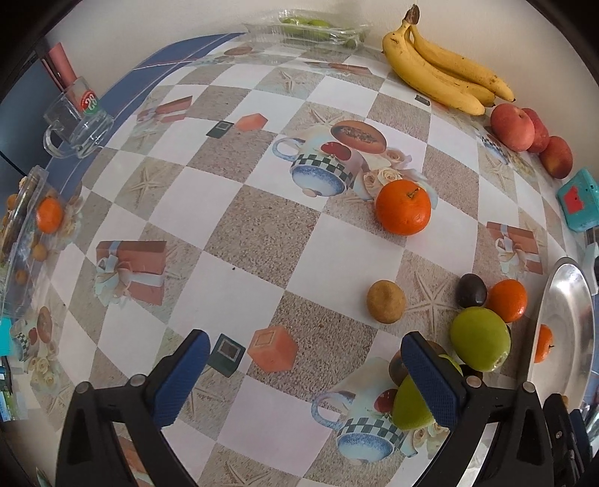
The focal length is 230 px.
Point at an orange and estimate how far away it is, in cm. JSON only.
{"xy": [402, 205], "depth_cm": 13.3}
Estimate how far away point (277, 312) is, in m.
0.144
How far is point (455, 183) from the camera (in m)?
0.173
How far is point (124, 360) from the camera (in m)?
0.131
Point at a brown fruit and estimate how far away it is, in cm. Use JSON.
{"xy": [385, 298], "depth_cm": 12.7}
